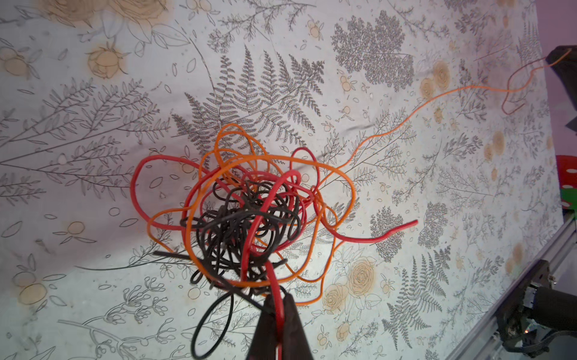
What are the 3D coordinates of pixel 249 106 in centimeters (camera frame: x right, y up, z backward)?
(-2.7, 6.9, -17.9)

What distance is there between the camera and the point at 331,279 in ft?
0.702

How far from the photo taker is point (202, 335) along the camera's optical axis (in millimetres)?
164

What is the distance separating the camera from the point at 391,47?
24.9cm

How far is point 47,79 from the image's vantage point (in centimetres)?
12.8

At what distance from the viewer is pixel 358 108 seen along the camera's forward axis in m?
0.229

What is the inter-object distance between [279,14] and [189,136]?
0.139 meters

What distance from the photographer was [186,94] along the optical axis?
0.160m

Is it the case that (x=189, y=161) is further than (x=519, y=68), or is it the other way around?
(x=519, y=68)

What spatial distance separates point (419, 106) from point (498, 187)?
236 mm

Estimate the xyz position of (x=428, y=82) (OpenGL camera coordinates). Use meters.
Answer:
(0.206, 0.139, -0.279)

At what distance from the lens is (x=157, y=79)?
0.497ft

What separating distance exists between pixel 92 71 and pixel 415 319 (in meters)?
0.410

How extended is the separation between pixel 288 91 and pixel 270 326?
181mm

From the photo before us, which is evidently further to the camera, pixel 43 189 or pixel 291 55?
pixel 291 55

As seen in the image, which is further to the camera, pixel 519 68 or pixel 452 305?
pixel 519 68

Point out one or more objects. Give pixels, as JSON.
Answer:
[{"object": "red strand", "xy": [274, 280]}]

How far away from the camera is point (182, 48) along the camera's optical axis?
158 millimetres
